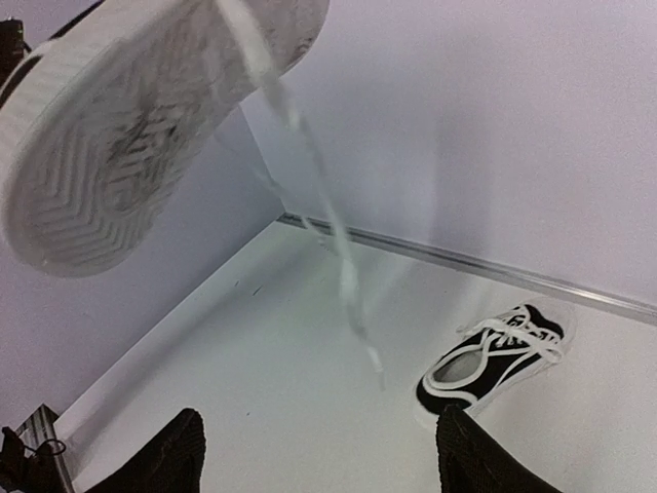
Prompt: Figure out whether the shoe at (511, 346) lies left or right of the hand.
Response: Right

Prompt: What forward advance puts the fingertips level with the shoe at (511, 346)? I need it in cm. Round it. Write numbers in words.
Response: Twenty centimetres

